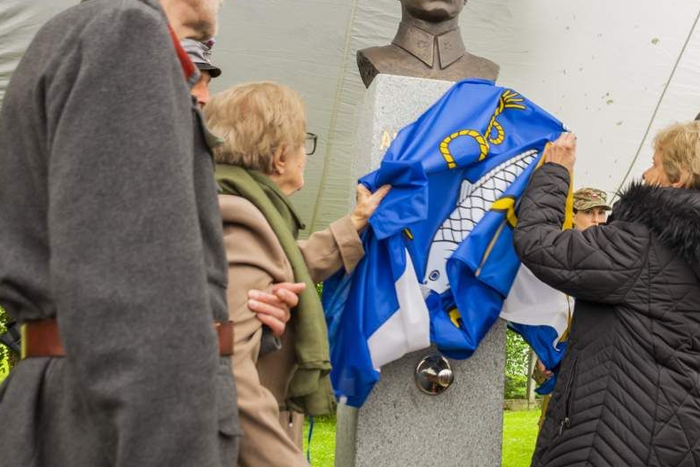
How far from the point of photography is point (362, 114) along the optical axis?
3057 mm

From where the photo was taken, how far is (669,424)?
2.09 metres

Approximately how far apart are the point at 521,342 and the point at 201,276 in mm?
14736

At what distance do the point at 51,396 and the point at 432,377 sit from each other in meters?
1.72

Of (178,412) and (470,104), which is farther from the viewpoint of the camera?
(470,104)

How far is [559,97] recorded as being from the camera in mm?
5666

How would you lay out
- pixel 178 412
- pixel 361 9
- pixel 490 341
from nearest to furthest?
pixel 178 412
pixel 490 341
pixel 361 9

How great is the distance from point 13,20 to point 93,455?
15.5 ft

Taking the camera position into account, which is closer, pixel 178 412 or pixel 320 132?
pixel 178 412

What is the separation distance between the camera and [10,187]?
45.4 inches

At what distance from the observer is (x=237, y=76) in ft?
18.1

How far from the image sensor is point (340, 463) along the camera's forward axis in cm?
294

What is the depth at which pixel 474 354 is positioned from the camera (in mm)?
2755

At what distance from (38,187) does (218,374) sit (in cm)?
33

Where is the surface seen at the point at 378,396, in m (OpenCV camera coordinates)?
(0.09, 0.51, 2.70)

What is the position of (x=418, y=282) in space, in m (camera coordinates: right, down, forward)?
(0.21, 0.15, 2.66)

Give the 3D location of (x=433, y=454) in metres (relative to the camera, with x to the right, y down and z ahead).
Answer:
(0.26, 0.69, 2.70)

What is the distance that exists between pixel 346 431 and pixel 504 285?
2.33 feet

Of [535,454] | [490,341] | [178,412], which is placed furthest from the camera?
[490,341]

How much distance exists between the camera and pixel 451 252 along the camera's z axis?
2.72 m

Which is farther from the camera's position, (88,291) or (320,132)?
(320,132)

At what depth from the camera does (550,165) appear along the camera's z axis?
2495 millimetres

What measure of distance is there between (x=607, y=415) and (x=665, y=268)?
1.32 feet
